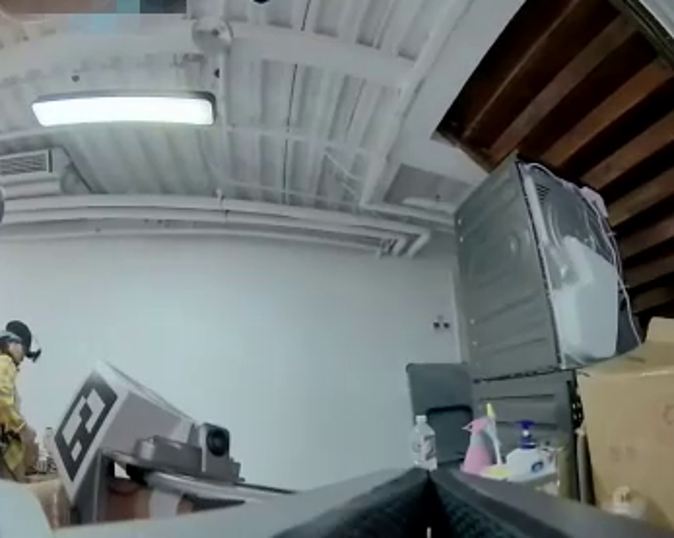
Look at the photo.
[INFO] the surface at (195,146) distance to camera: 2.3 meters.
[INFO] range offset the surface at (280,302) behind the surface at (484,358): 1.5 meters.
[INFO] distance camera to the bottle at (422,443): 0.7 meters.
